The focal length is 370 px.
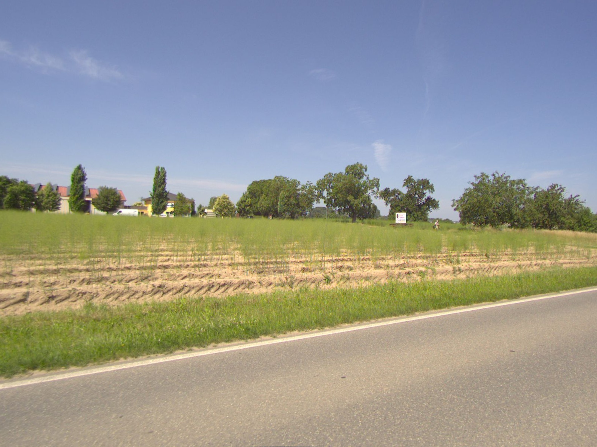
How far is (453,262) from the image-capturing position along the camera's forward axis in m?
14.2

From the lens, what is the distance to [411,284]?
377 inches

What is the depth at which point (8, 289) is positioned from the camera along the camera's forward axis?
268 inches

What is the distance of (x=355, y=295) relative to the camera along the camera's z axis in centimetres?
753

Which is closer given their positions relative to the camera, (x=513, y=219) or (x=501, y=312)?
(x=501, y=312)

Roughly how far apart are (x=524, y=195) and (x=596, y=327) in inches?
2068

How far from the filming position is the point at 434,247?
54.1 ft

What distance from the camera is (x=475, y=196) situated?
168ft

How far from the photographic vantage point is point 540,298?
8.09 meters

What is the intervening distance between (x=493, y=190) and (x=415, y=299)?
5396 cm

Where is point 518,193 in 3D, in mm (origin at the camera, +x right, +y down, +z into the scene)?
(30170, -3989, 51764)

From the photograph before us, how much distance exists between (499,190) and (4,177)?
87.0m

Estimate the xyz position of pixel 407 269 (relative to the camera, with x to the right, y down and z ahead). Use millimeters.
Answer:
(3673, 1495, 12558)

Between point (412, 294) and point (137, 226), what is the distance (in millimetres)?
17796

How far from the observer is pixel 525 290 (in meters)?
9.03

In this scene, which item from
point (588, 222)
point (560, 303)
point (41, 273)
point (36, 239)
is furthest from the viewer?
point (588, 222)

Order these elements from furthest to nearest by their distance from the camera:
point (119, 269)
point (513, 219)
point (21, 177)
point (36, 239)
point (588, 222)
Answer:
point (21, 177) > point (588, 222) > point (513, 219) > point (36, 239) > point (119, 269)

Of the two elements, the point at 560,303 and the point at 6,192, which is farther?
the point at 6,192

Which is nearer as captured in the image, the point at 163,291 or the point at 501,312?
the point at 501,312

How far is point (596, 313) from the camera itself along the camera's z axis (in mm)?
6811

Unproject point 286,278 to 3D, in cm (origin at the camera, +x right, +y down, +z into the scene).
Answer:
(-33, 145, 1002)

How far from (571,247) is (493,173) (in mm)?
27431

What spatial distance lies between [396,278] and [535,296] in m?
3.25
